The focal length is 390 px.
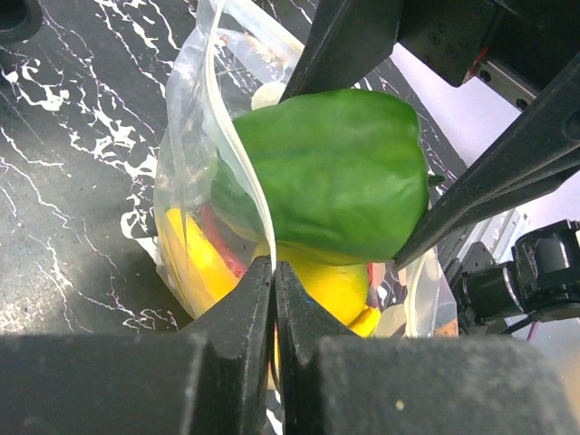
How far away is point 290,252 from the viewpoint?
16.8 centimetres

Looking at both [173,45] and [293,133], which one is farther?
[173,45]

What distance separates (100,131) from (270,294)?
24.4cm

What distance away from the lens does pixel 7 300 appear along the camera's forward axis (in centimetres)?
22.1

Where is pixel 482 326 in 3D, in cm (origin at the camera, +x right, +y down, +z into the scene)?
(23.6, 13.4, 48.3)

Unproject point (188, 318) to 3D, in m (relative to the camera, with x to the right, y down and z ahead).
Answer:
(-0.073, 0.073, 0.281)

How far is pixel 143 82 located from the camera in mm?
341

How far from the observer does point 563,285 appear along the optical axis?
384mm

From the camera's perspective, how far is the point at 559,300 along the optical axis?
1.294 ft

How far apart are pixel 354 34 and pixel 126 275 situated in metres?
0.21

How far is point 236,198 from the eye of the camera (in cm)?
14.6

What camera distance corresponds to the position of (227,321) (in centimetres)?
8.5

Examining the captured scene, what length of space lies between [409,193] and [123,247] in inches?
8.30

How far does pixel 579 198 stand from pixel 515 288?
1.062 feet

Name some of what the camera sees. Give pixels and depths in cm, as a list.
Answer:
- pepper (327, 177): 14.2 cm

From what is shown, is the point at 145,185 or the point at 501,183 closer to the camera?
the point at 501,183

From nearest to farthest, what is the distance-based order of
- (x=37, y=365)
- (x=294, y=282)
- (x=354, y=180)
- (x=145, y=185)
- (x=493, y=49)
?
1. (x=37, y=365)
2. (x=294, y=282)
3. (x=354, y=180)
4. (x=493, y=49)
5. (x=145, y=185)

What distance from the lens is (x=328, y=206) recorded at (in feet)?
0.46
